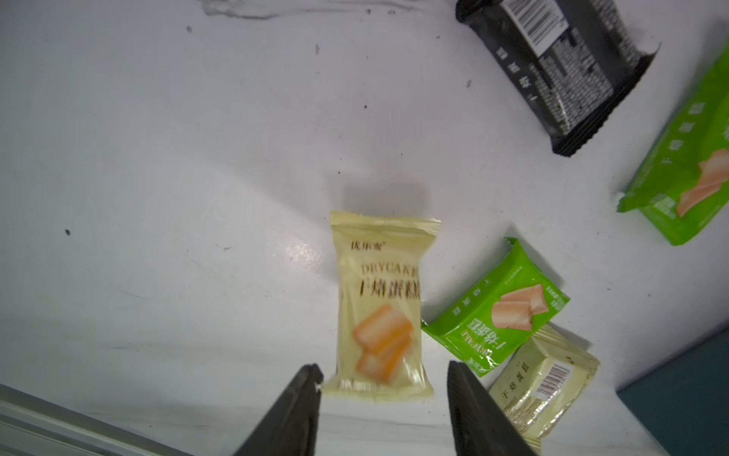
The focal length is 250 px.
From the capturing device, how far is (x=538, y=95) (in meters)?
0.109

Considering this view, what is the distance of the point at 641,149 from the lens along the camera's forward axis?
0.132 m

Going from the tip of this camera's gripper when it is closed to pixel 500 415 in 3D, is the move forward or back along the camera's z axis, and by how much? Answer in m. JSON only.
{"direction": "back", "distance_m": 0.029}

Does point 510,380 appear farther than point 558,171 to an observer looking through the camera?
Yes

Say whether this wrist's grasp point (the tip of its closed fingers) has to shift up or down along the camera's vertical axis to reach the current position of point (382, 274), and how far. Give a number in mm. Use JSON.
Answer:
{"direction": "up", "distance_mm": 32}

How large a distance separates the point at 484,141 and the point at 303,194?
0.313 feet

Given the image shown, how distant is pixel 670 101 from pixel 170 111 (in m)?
0.241

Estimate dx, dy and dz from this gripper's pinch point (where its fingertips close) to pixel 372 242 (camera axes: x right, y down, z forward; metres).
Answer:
(-0.001, -0.045, 0.017)

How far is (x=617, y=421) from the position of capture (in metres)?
0.197

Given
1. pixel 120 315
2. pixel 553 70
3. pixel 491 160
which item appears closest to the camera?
pixel 553 70

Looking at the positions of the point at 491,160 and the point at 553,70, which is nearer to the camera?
the point at 553,70

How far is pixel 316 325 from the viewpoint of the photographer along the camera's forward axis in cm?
16.0

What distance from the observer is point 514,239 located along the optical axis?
0.141m

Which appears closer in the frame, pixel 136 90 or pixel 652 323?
pixel 136 90

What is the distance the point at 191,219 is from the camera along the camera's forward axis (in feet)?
0.446

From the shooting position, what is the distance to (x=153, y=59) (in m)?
0.113

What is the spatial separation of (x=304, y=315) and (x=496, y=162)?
136 mm

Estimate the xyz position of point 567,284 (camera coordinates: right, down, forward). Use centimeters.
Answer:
(11.9, 3.2, 15.7)

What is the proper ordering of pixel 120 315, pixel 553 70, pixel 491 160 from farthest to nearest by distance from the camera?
pixel 120 315 → pixel 491 160 → pixel 553 70

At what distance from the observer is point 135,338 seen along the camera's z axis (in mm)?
159

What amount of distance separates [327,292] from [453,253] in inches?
3.06

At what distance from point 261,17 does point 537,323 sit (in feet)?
0.654

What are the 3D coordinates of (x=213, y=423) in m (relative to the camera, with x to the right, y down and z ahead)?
(-0.116, 0.132, 0.183)

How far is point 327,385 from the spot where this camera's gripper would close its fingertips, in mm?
21

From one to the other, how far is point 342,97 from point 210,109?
6.2 centimetres

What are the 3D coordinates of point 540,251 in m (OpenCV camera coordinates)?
(0.097, 0.013, 0.149)

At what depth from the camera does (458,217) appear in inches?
5.56
